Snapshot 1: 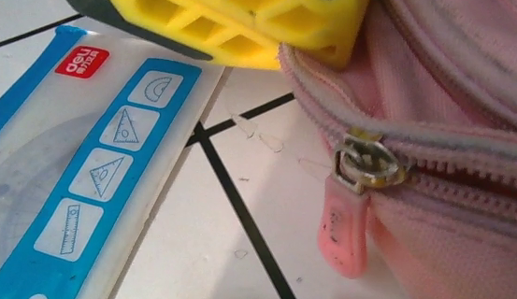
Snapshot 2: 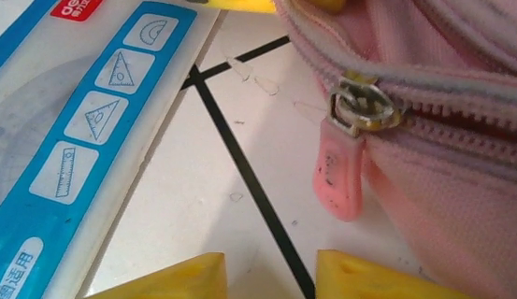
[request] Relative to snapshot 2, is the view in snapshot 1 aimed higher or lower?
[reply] higher
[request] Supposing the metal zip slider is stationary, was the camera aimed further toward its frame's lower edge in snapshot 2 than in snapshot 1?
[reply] yes
